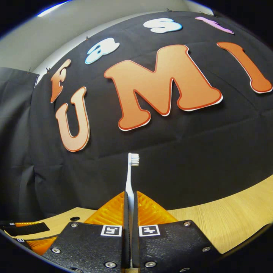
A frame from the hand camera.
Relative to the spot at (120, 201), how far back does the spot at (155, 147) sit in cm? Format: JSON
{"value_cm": 27.0}
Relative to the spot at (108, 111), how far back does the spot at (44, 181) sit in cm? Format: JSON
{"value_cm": 14.9}
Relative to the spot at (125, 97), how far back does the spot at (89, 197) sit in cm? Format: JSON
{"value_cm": 8.8}
